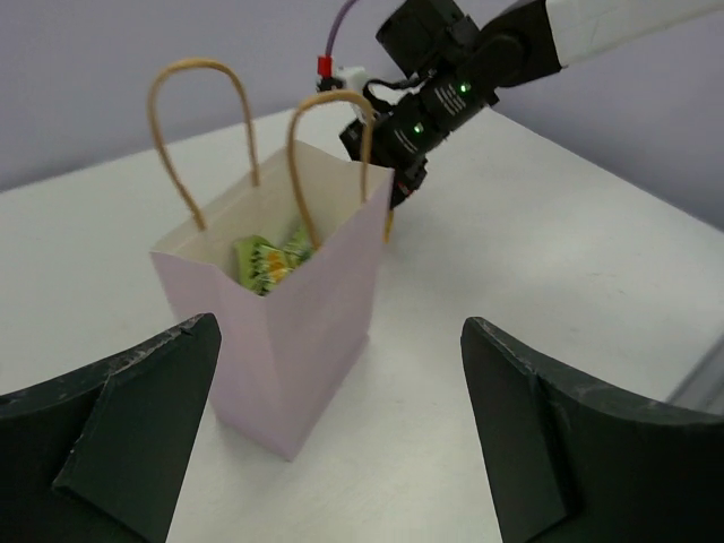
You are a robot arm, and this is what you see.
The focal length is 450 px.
The camera depth at the surface at <529, 379> is 9.1 cm.
Measured from the camera, the surface at <474, 341> is 13.4 cm away.
From the viewpoint of this photo, the surface at <69, 503> is 7.5 cm away.
The surface at <668, 458> lies at a distance from the surface at <474, 341> of about 8.3 cm.
The estimated depth of the surface at <257, 509> from the camera is 34.9 cm.
Measured from the camera, the surface at <397, 243> sits behind the surface at <668, 458> by 51.7 cm.
